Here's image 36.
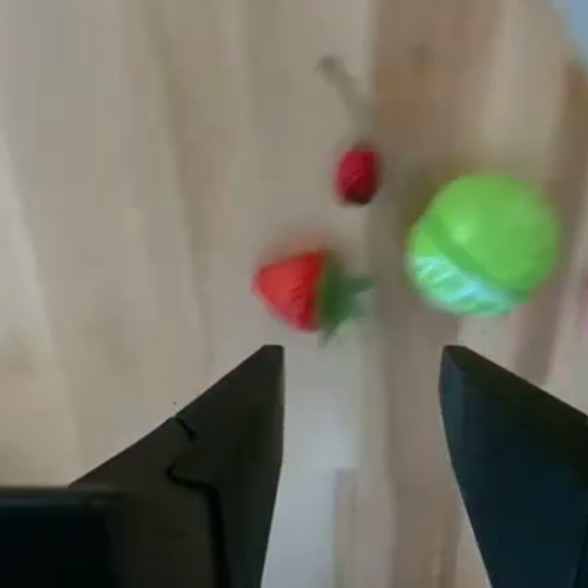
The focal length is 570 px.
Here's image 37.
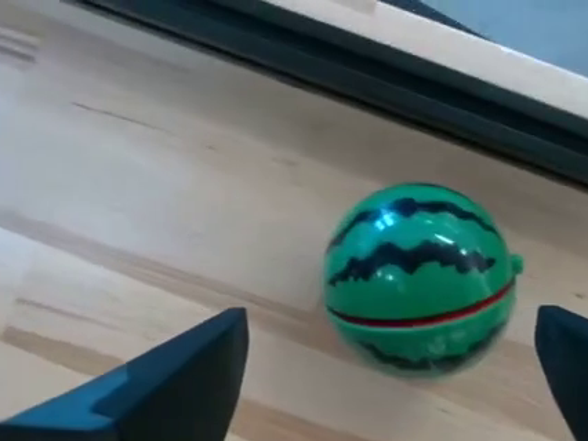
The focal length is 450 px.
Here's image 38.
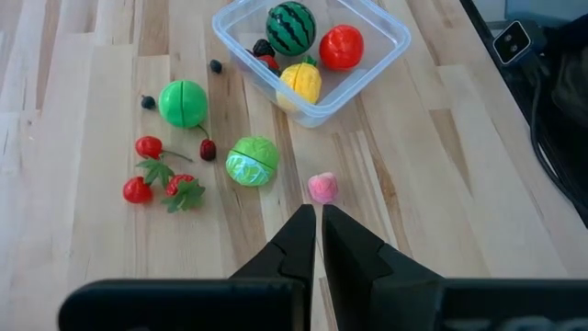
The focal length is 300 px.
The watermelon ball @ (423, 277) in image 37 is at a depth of 0.118 m.
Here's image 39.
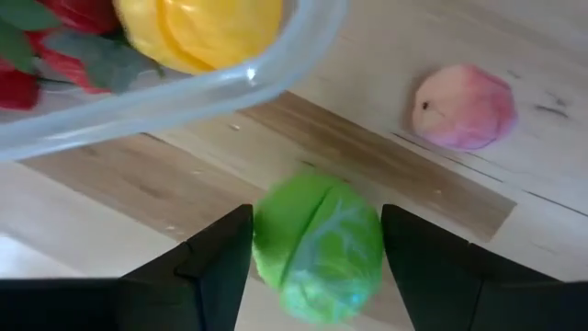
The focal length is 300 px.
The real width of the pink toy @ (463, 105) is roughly 0.032 m.
